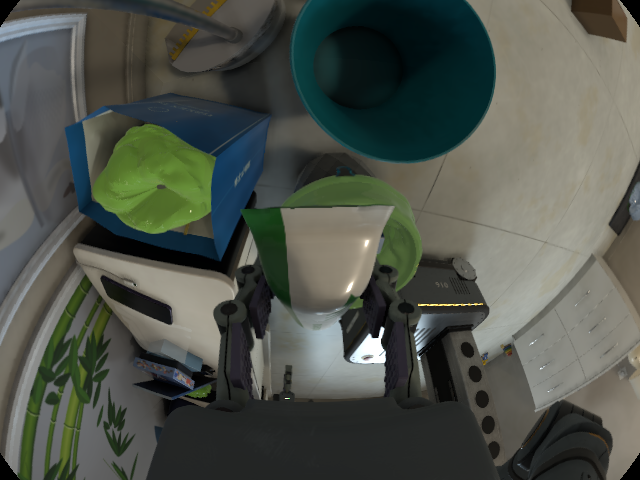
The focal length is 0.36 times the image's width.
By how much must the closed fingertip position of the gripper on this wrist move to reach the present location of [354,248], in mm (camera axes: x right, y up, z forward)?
(15, 18, -49)

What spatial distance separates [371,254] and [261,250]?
4.4cm

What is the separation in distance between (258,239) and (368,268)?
0.045 metres

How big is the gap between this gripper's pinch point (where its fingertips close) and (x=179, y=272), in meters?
0.238

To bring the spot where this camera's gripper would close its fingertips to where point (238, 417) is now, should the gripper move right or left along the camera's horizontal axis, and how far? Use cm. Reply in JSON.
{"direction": "left", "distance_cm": 1.6}

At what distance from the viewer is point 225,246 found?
1.077ft

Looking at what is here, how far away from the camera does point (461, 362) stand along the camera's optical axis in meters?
0.536

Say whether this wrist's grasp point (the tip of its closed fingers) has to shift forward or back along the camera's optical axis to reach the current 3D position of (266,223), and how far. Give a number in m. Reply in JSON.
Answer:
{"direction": "back", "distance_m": 0.057}

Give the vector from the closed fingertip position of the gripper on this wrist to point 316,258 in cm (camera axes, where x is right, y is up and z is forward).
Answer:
(0.1, 1.4, -5.0)

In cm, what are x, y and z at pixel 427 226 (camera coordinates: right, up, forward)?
(34.0, 4.3, 67.9)

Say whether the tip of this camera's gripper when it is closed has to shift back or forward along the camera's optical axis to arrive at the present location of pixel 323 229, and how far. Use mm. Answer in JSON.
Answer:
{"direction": "back", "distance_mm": 53}

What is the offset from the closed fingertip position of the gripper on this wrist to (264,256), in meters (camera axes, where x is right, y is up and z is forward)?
(-0.020, 0.015, -0.048)

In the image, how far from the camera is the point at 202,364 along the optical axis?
0.539 metres

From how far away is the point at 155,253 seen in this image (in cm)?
30.2

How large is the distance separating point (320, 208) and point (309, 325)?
10.2 centimetres

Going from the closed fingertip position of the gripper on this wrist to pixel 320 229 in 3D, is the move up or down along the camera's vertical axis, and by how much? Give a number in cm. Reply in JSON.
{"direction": "up", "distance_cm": 2.5}

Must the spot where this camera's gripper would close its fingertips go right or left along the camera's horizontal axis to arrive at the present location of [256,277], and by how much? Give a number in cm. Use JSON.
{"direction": "left", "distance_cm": 3.1}

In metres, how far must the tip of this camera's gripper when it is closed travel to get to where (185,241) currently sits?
0.266

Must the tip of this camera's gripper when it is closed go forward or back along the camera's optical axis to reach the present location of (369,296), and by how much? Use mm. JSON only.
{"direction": "back", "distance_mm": 26}

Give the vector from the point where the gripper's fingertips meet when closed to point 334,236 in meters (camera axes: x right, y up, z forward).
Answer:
(0.007, 0.023, -0.051)
